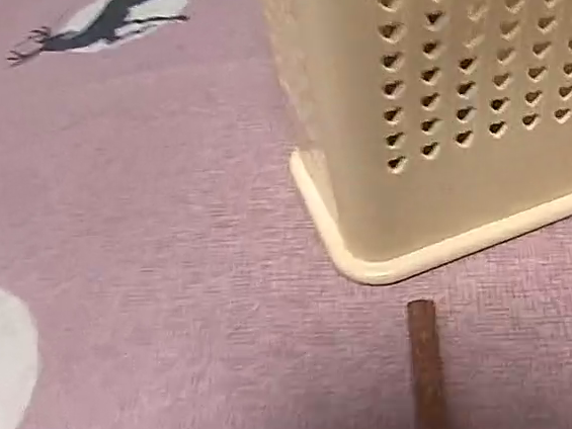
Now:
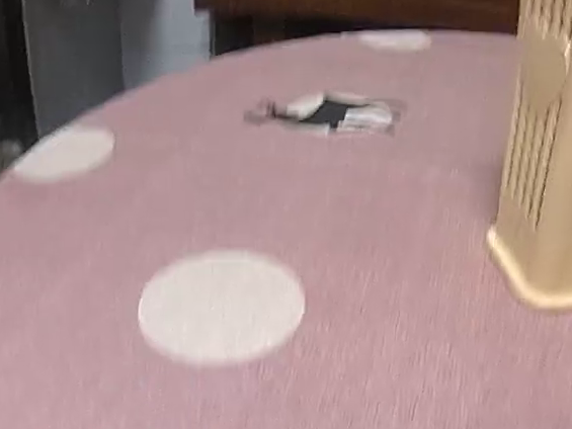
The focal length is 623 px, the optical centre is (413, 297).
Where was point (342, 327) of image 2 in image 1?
[83, 386]
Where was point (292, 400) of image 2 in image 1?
out of view
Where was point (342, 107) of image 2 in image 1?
[128, 5]
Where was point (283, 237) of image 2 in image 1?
[25, 240]
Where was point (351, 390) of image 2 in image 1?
out of view
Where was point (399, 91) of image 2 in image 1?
out of view
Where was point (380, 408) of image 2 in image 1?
out of view
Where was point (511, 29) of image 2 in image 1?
out of view
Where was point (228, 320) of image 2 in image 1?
out of view
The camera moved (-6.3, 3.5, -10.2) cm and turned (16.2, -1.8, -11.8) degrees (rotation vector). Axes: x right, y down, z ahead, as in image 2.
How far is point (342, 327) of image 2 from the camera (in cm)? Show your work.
In image 1: (83, 386)
Lens distortion: too large to triangulate
Depth by eye: about 24.3 cm
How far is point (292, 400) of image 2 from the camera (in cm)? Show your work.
In image 1: out of view, so can't triangulate
Depth by eye: about 21.2 cm
